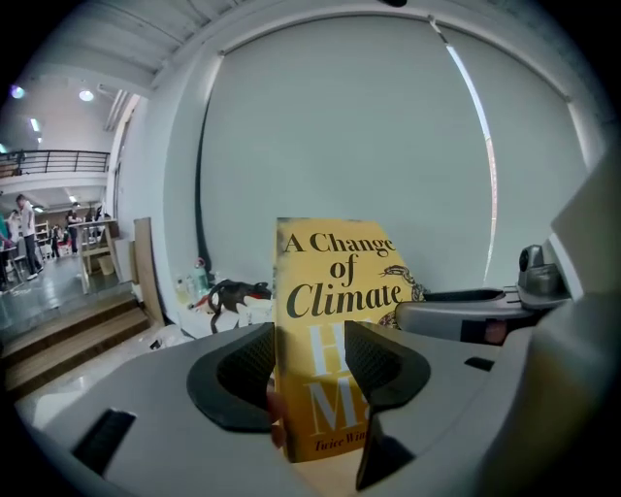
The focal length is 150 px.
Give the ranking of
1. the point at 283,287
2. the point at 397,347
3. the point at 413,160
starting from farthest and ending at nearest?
the point at 413,160
the point at 283,287
the point at 397,347

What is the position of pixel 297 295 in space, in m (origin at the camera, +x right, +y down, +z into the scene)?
(-0.009, 0.037, 0.113)

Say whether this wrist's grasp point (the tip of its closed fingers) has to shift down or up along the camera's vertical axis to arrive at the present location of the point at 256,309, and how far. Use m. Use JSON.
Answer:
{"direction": "down", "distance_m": 0.207}

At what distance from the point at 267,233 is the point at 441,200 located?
83.2 cm

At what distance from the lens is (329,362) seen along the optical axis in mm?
91

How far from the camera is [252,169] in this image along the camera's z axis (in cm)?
71.1

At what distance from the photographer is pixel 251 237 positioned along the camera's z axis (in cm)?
79.1

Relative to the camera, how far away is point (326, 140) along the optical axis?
57.1 centimetres

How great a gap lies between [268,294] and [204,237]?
695 mm

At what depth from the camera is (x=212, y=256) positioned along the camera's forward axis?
0.963m

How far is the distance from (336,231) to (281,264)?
66mm

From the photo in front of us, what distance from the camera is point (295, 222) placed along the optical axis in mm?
149

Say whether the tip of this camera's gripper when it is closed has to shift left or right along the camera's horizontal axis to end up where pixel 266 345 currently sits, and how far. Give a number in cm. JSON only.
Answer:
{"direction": "left", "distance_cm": 3.3}

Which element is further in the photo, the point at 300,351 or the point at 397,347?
the point at 300,351

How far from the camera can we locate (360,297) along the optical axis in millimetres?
127

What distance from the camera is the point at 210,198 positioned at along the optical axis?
85.6cm

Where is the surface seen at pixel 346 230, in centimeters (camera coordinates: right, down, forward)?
(4.1, -2.0, 15.2)

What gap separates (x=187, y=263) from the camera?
87.9 cm

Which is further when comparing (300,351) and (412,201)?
(412,201)

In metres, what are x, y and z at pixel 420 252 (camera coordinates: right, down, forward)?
(0.477, 0.015, 0.534)

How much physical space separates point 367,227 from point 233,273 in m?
0.945

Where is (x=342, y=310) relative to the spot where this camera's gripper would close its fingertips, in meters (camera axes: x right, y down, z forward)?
(0.019, -0.005, 0.001)

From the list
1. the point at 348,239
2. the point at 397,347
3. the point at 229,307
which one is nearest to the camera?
the point at 397,347

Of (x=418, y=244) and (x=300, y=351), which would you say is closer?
(x=300, y=351)

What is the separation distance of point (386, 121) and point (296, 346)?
0.811 m

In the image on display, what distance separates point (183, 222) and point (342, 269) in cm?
115.3

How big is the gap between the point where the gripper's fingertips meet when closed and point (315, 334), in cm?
1.4
